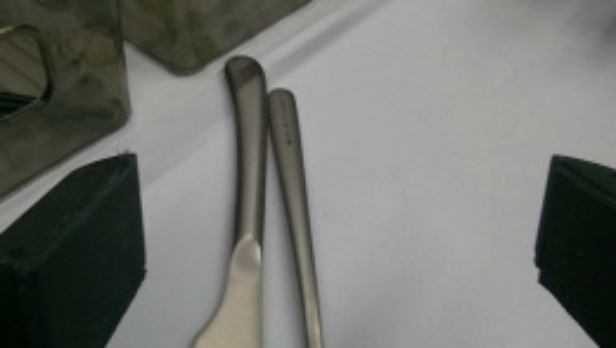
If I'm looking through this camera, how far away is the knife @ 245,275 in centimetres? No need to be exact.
18 centimeters
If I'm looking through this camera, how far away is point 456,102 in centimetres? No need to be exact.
25 centimeters
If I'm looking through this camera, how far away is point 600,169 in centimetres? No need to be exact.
9 centimeters
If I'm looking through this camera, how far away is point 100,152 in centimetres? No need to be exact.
20 centimeters
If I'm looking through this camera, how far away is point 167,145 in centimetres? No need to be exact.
21 centimeters
